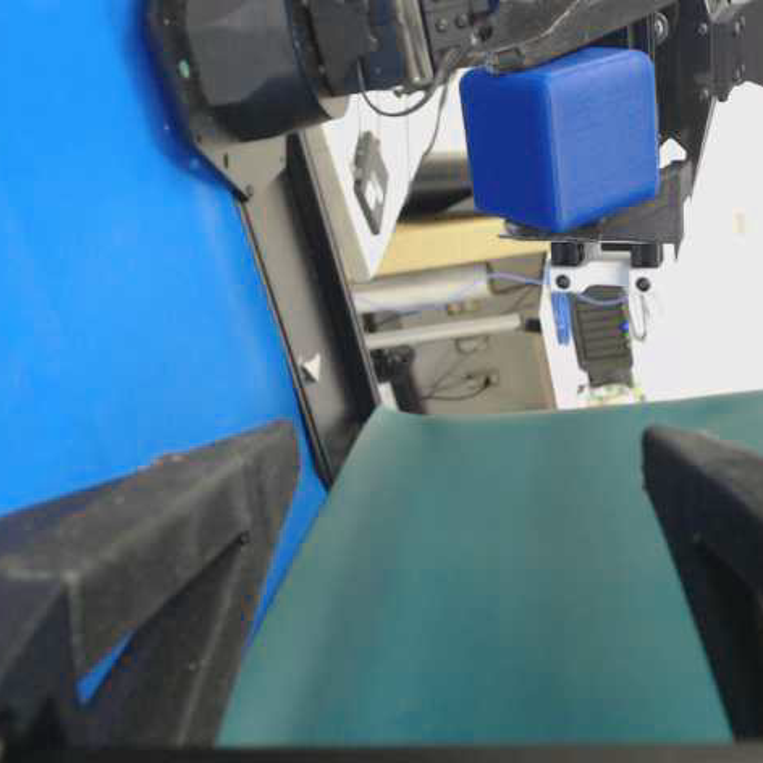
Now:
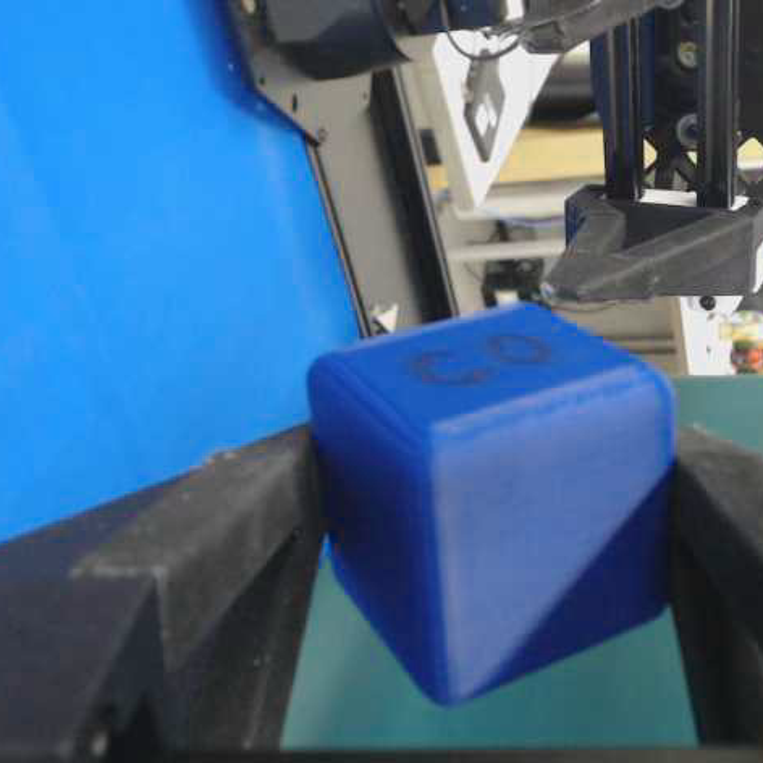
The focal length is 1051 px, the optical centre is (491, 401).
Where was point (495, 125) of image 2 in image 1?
[382, 201]
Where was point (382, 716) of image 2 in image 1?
[353, 722]
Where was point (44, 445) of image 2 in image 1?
[33, 463]
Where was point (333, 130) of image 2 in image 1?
[258, 188]
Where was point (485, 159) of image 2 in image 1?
[376, 232]
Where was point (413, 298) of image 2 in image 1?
[328, 350]
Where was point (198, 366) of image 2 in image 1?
[156, 399]
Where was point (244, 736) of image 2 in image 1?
on the gripper
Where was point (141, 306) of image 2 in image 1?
[107, 340]
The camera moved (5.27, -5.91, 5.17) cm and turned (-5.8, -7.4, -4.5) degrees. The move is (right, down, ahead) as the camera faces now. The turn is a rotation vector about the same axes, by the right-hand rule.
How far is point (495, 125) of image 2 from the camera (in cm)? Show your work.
Match in image 1: (382, 201)
Lens distortion: small
Corrected for the turn = (382, 201) rotated by (5.8, 7.4, 4.5) degrees = (538, 86)
Disparity in x = 538 - 495 = 43 px
Pixels from centre = 538 - 491 = 47 px
Depth = (focal length * move right - pixels from centre * move ahead) / disparity = (1051 * 5.27 - 47 * 5.17) / 43 = (5538.77 - 242.99) / 43 = 5295.78 / 43 = 123.2 cm
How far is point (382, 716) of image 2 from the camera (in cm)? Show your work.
Match in image 1: (353, 722)
Lens distortion: small
Corrected for the turn = (353, 722) rotated by (5.8, 7.4, 4.5) degrees = (471, 600)
Disparity in y = 600 - 716 = -116 px
Pixels from centre = 600 - 401 = 199 px
Depth = (focal length * move down - pixels from centre * move ahead) / disparity = (1051 * (-5.91) - 199 * 5.17) / (-116) = (-6211.41 - 1028.83) / (-116) = -7240.24 / (-116) = 62.4 cm
